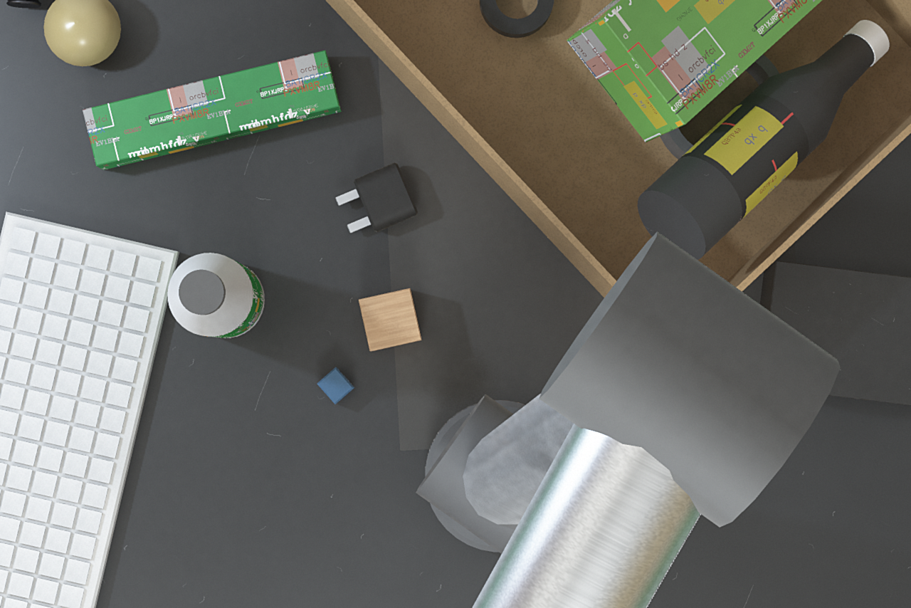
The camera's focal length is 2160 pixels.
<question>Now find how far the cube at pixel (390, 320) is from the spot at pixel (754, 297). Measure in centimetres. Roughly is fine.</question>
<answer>27 cm</answer>
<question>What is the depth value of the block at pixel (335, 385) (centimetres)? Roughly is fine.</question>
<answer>159 cm</answer>
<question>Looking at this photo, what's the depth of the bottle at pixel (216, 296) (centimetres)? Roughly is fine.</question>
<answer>143 cm</answer>
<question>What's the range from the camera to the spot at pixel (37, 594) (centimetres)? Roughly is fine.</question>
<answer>159 cm</answer>
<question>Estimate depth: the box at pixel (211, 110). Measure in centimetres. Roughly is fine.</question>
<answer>158 cm</answer>
